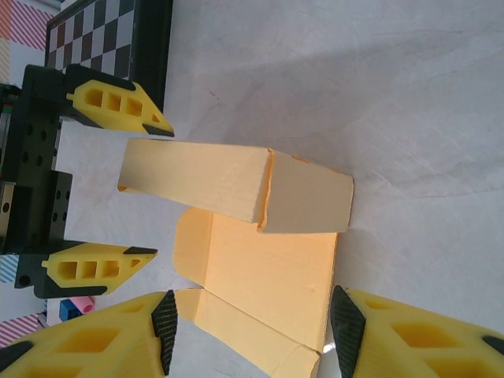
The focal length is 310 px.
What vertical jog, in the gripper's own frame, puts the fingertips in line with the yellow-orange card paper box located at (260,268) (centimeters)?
It's 12.0 cm down.

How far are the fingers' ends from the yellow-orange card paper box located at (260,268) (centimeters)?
19.8 cm from the fingertips.

